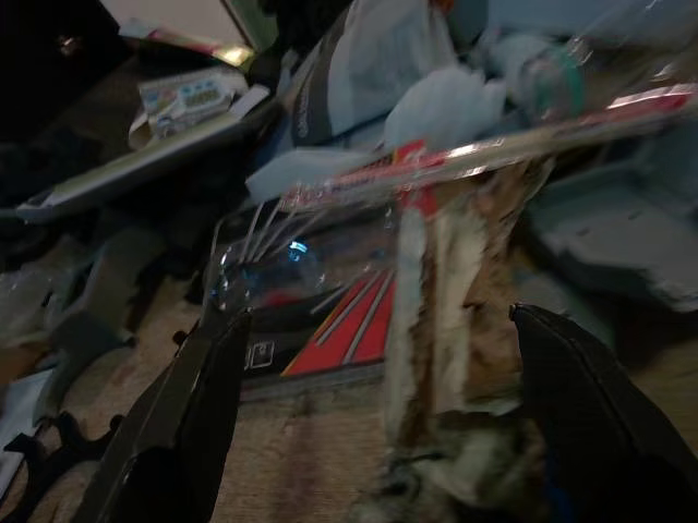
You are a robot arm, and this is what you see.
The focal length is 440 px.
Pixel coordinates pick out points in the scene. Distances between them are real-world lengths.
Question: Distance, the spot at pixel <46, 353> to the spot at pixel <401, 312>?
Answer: They're about 10 in apart.

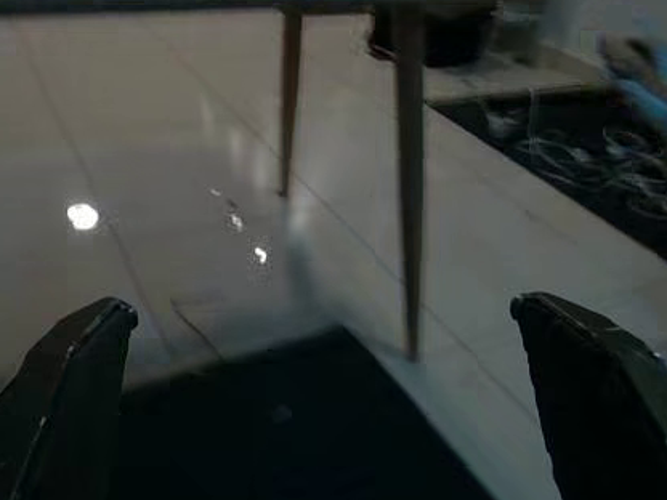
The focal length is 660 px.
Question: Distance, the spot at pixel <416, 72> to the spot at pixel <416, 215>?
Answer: They're about 10 in apart.

